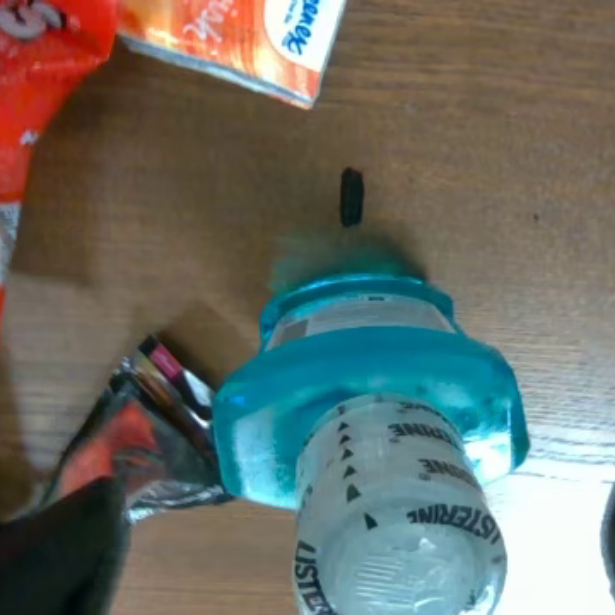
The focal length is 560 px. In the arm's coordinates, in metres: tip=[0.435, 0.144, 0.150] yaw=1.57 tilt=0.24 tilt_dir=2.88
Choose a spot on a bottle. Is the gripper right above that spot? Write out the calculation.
Bottle: pixel (380, 366)
Going straight down, the gripper lands at: (361, 509)
Error right in the image ≈ 0.005 m
Error up in the image ≈ 0.017 m
Image right, in the arm's axes = (cos(yaw), sin(yaw)) = (cos(1.57), sin(1.57)) = (0.001, 1.000)
Image up, in the arm's axes = (-sin(yaw), cos(yaw)) = (-1.000, 0.001)
Move = error right * image right + error up * image up = 0.005 * (0.001, 1.000) + 0.017 * (-1.000, 0.001) = (-0.017, 0.005) m
Target = tip + move = (0.435, 0.144) + (-0.017, 0.005) = (0.418, 0.149) m
Distance to move = sqrt((-0.017)^2 + 0.005^2) = 0.018 m
Lined up (within 0.02 m)? 0.018 < 0.02, so yes
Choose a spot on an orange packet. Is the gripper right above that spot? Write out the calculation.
Orange packet: pixel (251, 41)
Going straight down, the gripper lands at: (361, 509)
Error right in the image ≈ -0.033 m
Error up in the image ≈ 0.105 m
Image right, in the arm's axes = (cos(yaw), sin(yaw)) = (cos(1.57), sin(1.57)) = (0.001, 1.000)
Image up, in the arm's axes = (-sin(yaw), cos(yaw)) = (-1.000, 0.001)
Move = error right * image right + error up * image up = -0.033 * (0.001, 1.000) + 0.105 * (-1.000, 0.001) = (-0.105, -0.033) m
Target = tip + move = (0.435, 0.144) + (-0.105, -0.033) = (0.330, 0.111) m
Distance to move = sqrt((-0.105)^2 + (-0.033)^2) = 0.110 m
Lined up (within 0.02 m)? 0.110 >= 0.02, so no
